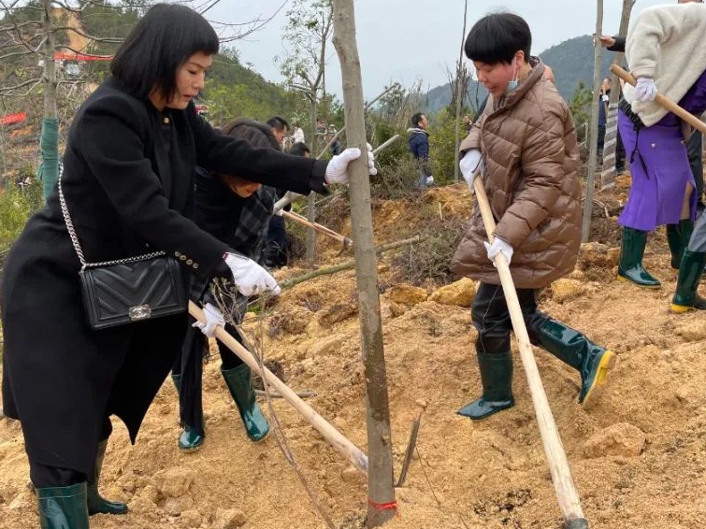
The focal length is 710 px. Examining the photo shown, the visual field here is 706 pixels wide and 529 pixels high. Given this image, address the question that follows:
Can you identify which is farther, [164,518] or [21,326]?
[164,518]

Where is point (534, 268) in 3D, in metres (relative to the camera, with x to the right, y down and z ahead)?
(0.72, 0.02, 2.80)

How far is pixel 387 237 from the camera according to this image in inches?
349

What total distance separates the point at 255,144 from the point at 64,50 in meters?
3.10

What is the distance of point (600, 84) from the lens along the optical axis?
4.99 metres

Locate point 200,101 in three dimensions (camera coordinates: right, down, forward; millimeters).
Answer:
(-2052, -2198, 9703)

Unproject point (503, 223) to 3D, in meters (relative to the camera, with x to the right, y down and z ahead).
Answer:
(0.57, -0.15, 2.67)

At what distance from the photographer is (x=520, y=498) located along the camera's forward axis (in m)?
2.59

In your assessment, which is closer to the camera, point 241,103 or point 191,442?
point 191,442

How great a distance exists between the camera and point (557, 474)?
2077mm

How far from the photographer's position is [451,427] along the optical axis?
3.11 metres

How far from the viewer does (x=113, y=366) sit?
2216 mm

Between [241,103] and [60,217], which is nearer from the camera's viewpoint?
[60,217]

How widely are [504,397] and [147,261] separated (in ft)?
5.57

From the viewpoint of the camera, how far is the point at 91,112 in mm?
2019

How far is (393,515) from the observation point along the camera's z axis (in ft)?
7.69

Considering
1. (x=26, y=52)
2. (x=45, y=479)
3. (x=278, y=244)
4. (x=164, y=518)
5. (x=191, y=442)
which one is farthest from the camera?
(x=278, y=244)

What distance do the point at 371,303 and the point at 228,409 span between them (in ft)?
5.93

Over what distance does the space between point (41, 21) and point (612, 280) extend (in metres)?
4.09

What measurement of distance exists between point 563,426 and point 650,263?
8.05 ft

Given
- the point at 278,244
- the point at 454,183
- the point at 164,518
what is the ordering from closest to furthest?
the point at 164,518 → the point at 278,244 → the point at 454,183

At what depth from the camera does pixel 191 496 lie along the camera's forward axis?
9.72 ft

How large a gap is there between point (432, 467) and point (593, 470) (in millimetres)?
653
